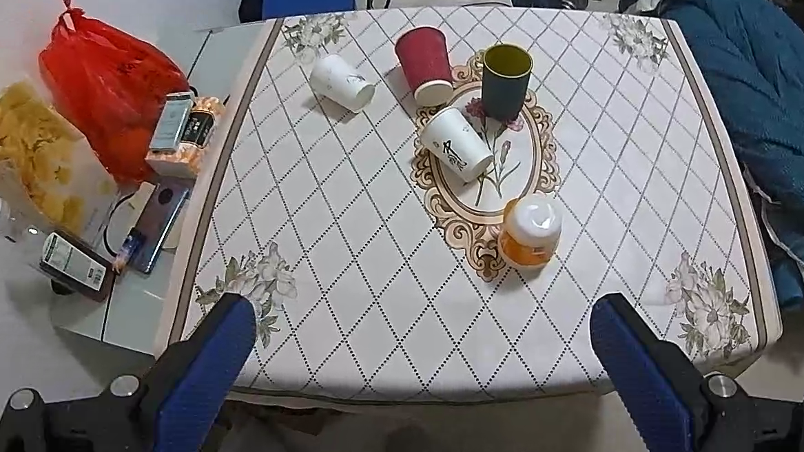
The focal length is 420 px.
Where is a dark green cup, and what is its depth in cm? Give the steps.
Pixel: (505, 81)
Opposite edges: (481, 82), (528, 87)
Apparent size = sqrt((528 - 481)**2 + (87 - 82)**2) = 47 px
Actual size ~ 6.8 cm
Depth = focal length * actual size / apparent size = 420 * 6.8 / 47 = 60.8 cm
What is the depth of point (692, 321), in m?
0.467
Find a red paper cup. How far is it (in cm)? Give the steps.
Pixel: (424, 65)
Opposite edges: (403, 71), (449, 62)
Apparent size = sqrt((449 - 403)**2 + (71 - 62)**2) = 47 px
Actual size ~ 7.4 cm
Depth = focal length * actual size / apparent size = 420 * 7.4 / 47 = 66.1 cm
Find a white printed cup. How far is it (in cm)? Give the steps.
Pixel: (456, 145)
Opposite edges: (441, 163), (475, 130)
Apparent size = sqrt((475 - 441)**2 + (163 - 130)**2) = 47 px
Actual size ~ 6.5 cm
Depth = focal length * actual size / apparent size = 420 * 6.5 / 47 = 58.1 cm
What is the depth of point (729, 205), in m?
0.552
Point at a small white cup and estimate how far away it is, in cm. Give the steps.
Pixel: (342, 81)
Opposite edges: (327, 99), (353, 67)
Apparent size = sqrt((353 - 327)**2 + (99 - 67)**2) = 41 px
Actual size ~ 6.6 cm
Depth = focal length * actual size / apparent size = 420 * 6.6 / 41 = 67.6 cm
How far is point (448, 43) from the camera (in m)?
0.762
